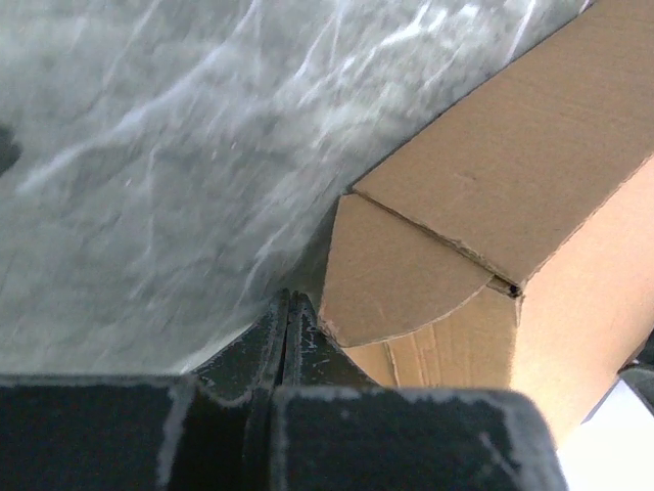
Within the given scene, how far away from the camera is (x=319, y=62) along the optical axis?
4.59 inches

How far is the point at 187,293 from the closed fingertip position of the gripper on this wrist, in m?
0.037

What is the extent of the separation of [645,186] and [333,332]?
104mm

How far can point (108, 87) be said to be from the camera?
8.8cm

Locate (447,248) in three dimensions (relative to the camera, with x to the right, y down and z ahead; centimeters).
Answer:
(3.2, 0.1, 11.9)

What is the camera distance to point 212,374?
0.257 ft

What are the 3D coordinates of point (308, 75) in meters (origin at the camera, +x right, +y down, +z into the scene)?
(-0.005, -0.045, 0.116)

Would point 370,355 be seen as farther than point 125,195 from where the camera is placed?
Yes

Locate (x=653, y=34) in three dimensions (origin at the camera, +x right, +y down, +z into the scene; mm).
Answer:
(117, -76, 162)

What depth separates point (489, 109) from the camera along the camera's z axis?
152 mm

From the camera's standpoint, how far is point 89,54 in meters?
0.083

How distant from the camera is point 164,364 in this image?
0.132 metres

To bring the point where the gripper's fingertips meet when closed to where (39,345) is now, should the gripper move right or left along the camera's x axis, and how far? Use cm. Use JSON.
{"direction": "left", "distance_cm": 5.9}

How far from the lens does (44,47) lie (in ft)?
0.257

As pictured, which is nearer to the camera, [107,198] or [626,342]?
[107,198]

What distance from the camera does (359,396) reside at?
0.109 feet

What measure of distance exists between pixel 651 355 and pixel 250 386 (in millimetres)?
398

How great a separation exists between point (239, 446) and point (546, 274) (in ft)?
0.302

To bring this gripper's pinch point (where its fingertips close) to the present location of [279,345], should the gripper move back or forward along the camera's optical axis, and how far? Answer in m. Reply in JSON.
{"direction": "back", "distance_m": 0.053}

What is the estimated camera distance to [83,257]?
101mm

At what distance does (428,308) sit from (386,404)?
80 mm

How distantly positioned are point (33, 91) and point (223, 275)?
0.067 metres

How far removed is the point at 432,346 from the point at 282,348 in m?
0.071

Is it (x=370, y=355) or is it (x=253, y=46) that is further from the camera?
(x=370, y=355)

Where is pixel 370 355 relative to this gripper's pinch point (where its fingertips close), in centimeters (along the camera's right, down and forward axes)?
(2.8, 2.4, 2.0)

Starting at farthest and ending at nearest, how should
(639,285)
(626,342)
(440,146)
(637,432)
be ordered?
(637,432), (626,342), (639,285), (440,146)

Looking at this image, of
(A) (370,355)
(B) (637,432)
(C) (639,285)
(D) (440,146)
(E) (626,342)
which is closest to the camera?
(D) (440,146)
